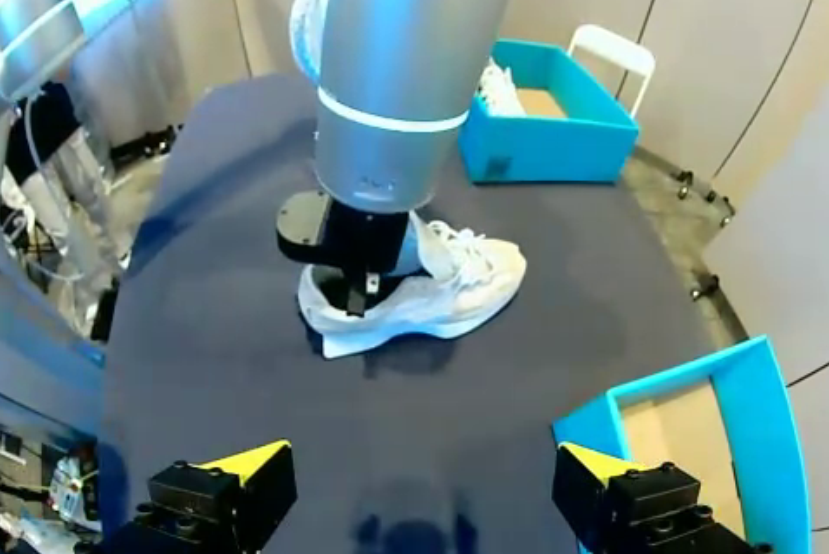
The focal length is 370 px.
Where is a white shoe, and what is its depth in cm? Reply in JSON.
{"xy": [477, 271], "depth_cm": 42.9}
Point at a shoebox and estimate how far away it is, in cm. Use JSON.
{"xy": [711, 417], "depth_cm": 41.4}
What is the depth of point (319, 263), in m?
0.311
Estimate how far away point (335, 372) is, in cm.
43.5
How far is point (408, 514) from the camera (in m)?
0.363
